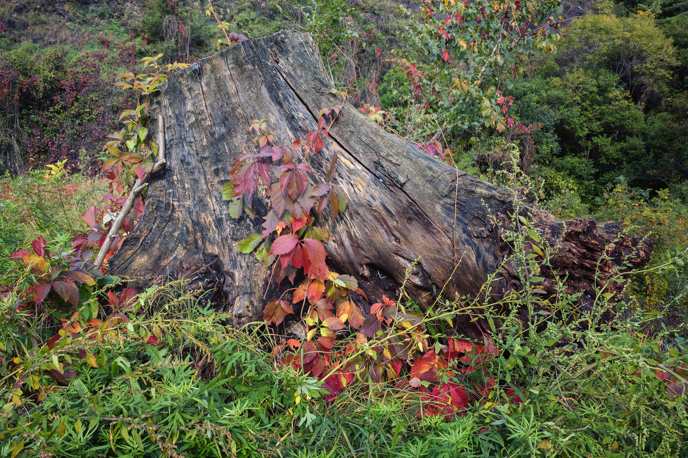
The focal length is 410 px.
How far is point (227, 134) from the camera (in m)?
1.381
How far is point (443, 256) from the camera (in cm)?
120.9
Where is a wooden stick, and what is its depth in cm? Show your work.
Position in the image: (134, 195)
Edge pixels: (95, 268), (163, 121)
Span in pixels = √((163 − 95)² + (268 − 121)²) = 162 px
Actual span ≈ 55.0 cm
Distance = focal length × actual span ÷ span in pixels = 410 × 55.0 ÷ 162 = 139.2 cm
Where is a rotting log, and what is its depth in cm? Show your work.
Position in the image: (365, 171)
Edge pixels: (159, 138), (646, 261)
Span in pixels = √((646 − 159)² + (261 − 138)²) = 502 px
Actual span ≈ 159.0 cm
Distance = focal length × actual span ÷ span in pixels = 410 × 159.0 ÷ 502 = 129.9 cm
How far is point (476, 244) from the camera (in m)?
1.204
